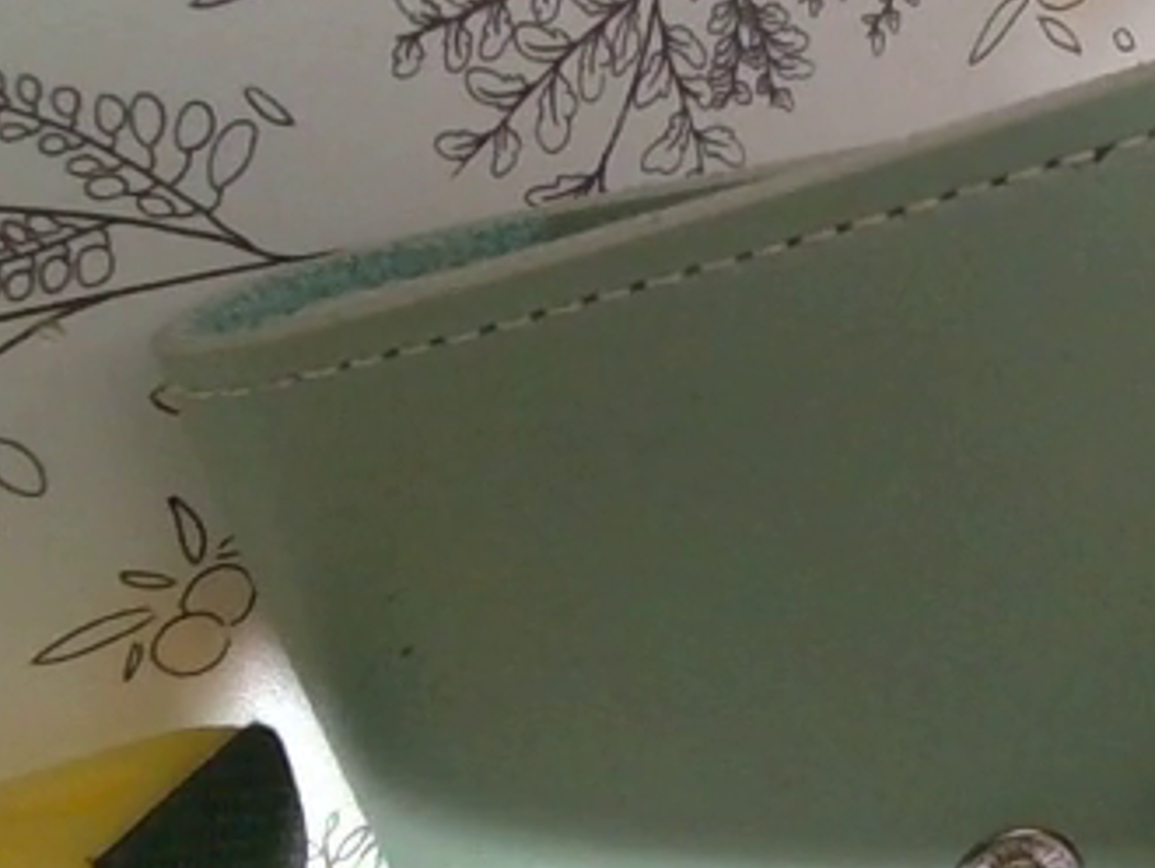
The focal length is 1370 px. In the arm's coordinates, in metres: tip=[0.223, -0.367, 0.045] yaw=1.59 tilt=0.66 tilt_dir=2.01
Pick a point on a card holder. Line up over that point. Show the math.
Card holder: at (803, 495)
Going straight down, the gripper lands at: (804, 784)
Gap right in the picture ~ -0.003 m
Gap up in the picture ~ 0.022 m
Picture right, in the arm's axes = (cos(yaw), sin(yaw)) = (cos(1.59), sin(1.59)) = (-0.019, 1.000)
Picture up, in the arm's axes = (-sin(yaw), cos(yaw)) = (-1.000, -0.019)
Move = gap right * picture right + gap up * picture up = -0.003 * (-0.019, 1.000) + 0.022 * (-1.000, -0.019) = (-0.022, -0.003) m
New position = tip + move = (0.223, -0.367) + (-0.022, -0.003) = (0.201, -0.370) m
Length of the move = sqrt((-0.022)**2 + (-0.003)**2) = 0.022 m
Already lined up (within 0.02 m)? 0.022 >= 0.02, so no
